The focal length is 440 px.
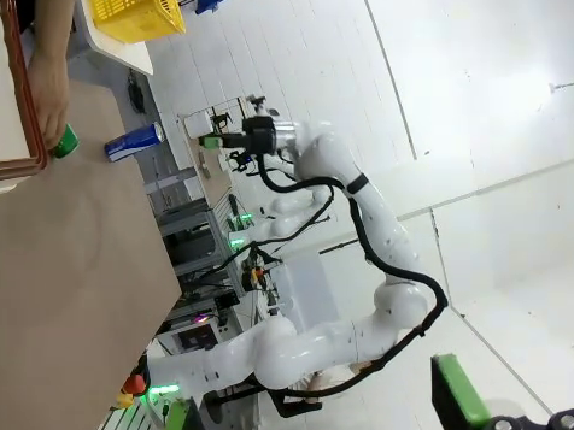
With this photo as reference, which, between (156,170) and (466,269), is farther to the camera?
(466,269)

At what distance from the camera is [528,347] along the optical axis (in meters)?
3.076

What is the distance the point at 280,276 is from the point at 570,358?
2.339m

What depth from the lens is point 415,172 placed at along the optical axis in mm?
3801

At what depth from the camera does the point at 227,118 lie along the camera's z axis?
2.378m

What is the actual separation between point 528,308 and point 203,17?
3.913 meters

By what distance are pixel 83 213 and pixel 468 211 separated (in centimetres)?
371.5

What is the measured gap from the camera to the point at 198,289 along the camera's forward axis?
2602 millimetres

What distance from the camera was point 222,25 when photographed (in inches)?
139.59

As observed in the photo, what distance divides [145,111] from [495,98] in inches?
122.37

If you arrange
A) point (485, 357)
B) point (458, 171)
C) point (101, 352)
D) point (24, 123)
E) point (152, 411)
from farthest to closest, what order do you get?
point (458, 171) → point (485, 357) → point (152, 411) → point (101, 352) → point (24, 123)

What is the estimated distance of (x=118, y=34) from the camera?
108.3cm

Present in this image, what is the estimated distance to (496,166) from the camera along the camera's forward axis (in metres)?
3.749

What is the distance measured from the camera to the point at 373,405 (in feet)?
10.579

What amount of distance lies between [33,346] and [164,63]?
354.4 cm

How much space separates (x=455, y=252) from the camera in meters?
3.963

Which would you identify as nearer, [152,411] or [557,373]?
[152,411]

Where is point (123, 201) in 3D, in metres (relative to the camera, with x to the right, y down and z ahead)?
(-0.412, -0.037, 1.051)

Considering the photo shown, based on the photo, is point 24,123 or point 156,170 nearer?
point 24,123

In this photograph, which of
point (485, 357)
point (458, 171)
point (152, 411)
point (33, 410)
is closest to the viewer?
point (33, 410)

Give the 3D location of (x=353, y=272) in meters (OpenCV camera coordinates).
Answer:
(0.612, 0.526, 3.936)

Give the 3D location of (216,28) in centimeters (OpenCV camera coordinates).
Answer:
(-61.1, -163.3, 354.9)

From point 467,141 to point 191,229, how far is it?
8.468 ft
